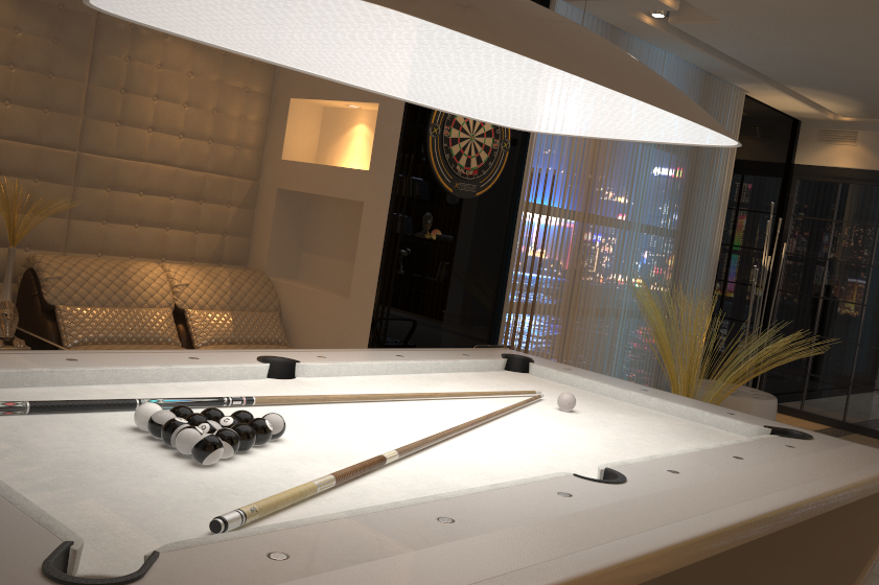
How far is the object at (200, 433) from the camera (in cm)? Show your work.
Endpoints: (134, 420), (283, 433)
Actual size ≈ 29.9 cm
Size in pixels = √((283 - 134)² + (433 - 420)²) = 150 px
Focal length ≈ 930 px
Depth = focal length × actual size / size in pixels = 930 × 29.9 / 150 = 185.4 cm
